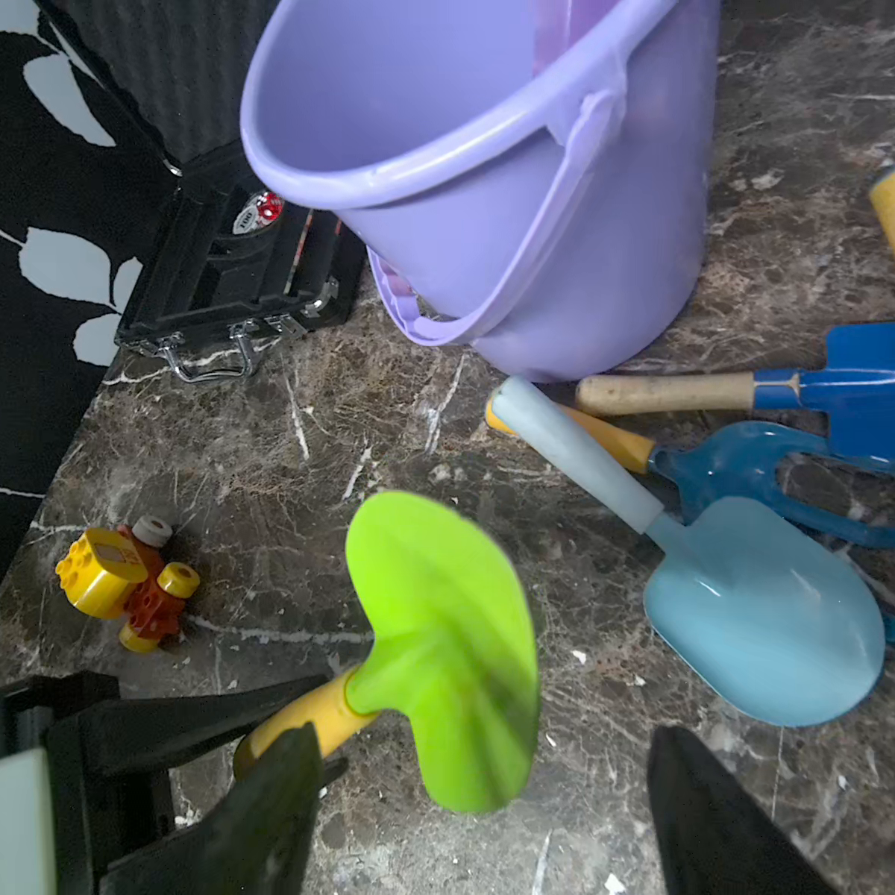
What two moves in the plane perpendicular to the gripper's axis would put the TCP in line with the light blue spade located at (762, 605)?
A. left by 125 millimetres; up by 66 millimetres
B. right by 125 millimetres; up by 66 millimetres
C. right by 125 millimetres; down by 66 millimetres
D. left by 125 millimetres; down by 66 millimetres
C.

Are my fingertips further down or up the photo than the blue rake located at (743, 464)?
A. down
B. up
A.

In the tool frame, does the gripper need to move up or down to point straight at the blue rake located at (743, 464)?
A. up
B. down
B.

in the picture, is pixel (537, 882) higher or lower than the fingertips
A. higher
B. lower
B.

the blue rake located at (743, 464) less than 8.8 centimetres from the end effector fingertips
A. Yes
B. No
B.

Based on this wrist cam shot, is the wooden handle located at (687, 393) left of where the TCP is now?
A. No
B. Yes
A.

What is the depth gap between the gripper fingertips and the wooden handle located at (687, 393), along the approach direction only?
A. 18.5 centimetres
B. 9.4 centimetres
A.

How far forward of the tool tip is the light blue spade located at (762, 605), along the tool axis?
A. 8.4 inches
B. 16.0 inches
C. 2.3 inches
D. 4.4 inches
D.

